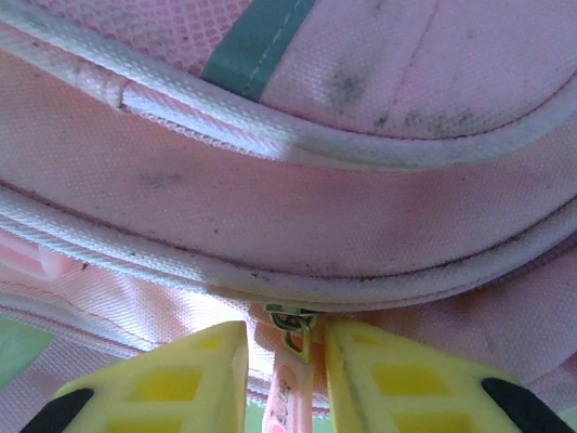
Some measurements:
Question: Is the pink buckle @ (26,257) down or up from the bag @ (359,118) as it appears in the image?
Answer: down

Question: The pink buckle @ (26,257) is fixed in place; which horizontal direction should the bag @ (359,118) be shifted to reach it?
Answer: left

Question: Would you say the bag @ (359,118) is farther from the viewer than the pink buckle @ (26,257), or closer to the viewer?
Answer: closer

